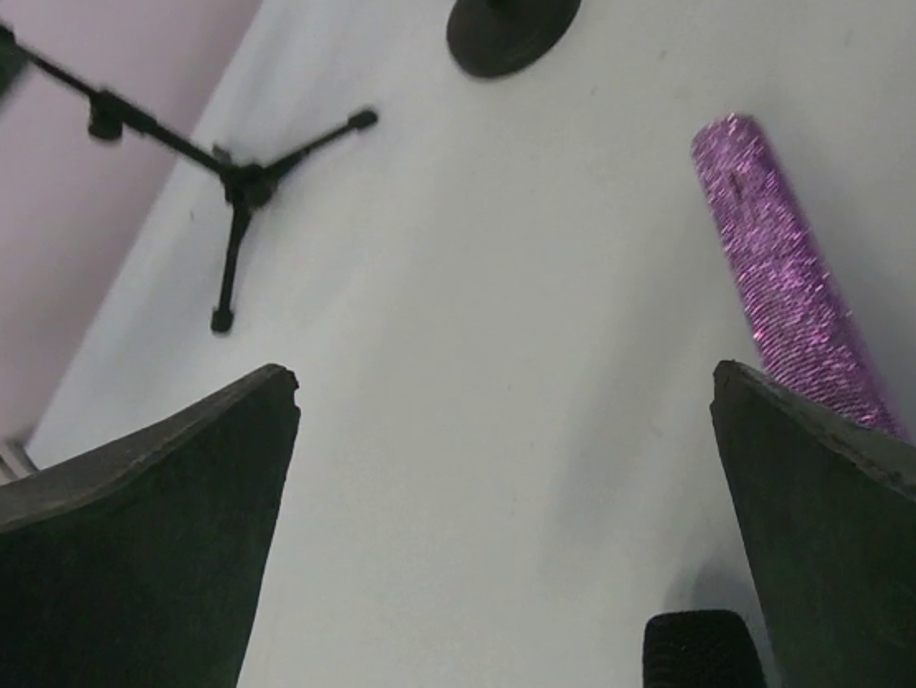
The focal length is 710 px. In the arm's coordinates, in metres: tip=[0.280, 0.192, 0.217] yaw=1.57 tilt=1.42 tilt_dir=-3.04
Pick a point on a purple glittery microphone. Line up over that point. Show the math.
Purple glittery microphone: pixel (814, 358)
Where the gripper would land: (775, 531)
Gap right in the image ≈ 0.036 m
Gap up in the image ≈ 0.055 m
Image right, in the arm's axes = (cos(yaw), sin(yaw)) = (cos(1.57), sin(1.57)) = (0.001, 1.000)
Image up, in the arm's axes = (-sin(yaw), cos(yaw)) = (-1.000, 0.001)
Move = gap right × image right + gap up × image up = 0.036 × (0.001, 1.000) + 0.055 × (-1.000, 0.001) = (-0.055, 0.036) m
Target = tip + move = (0.280, 0.192) + (-0.055, 0.036) = (0.225, 0.228) m
Distance to move = √((-0.055)² + 0.036²) = 0.066 m
Lined up before the move (within 0.02 m)? 0.066 ≥ 0.02, so no
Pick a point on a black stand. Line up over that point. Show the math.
Black stand: pixel (518, 4)
Where the gripper would land: (775, 531)
Gap right in the image ≈ -0.103 m
Gap up in the image ≈ 0.360 m
Image right, in the arm's axes = (cos(yaw), sin(yaw)) = (cos(1.57), sin(1.57)) = (0.001, 1.000)
Image up, in the arm's axes = (-sin(yaw), cos(yaw)) = (-1.000, 0.001)
Move = gap right × image right + gap up × image up = -0.103 × (0.001, 1.000) + 0.360 × (-1.000, 0.001) = (-0.360, -0.103) m
Target = tip + move = (0.280, 0.192) + (-0.360, -0.103) = (-0.080, 0.089) m
Distance to move = √((-0.360)² + (-0.103)²) = 0.374 m
Lined up before the move (within 0.02 m)? 0.374 ≥ 0.02, so no
